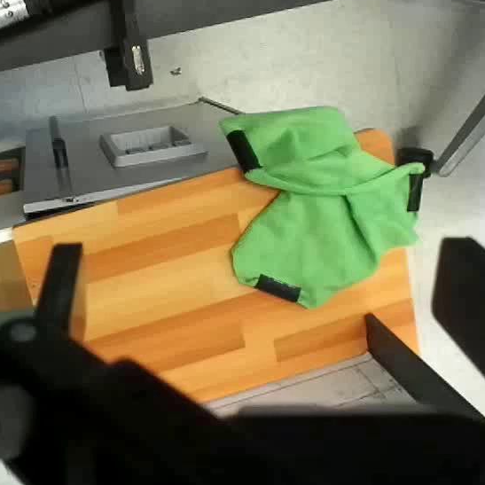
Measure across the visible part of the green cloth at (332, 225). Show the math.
Real size ≈ 19.6 cm
Endpoints: (324, 106), (337, 292)
Size in the image = √((337 − 324)² + (292 − 106)²) = 186 px
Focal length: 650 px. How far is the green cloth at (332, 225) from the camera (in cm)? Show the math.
Distance from the camera = focal length × real size / size in the image = 650 × 19.6 / 186 = 68.5 cm
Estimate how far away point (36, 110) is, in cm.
119.5
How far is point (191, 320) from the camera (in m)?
0.690
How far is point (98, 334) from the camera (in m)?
0.676
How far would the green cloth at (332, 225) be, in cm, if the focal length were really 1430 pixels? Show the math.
Distance from the camera = focal length × real size / size in the image = 1430 × 19.6 / 186 = 150.7 cm
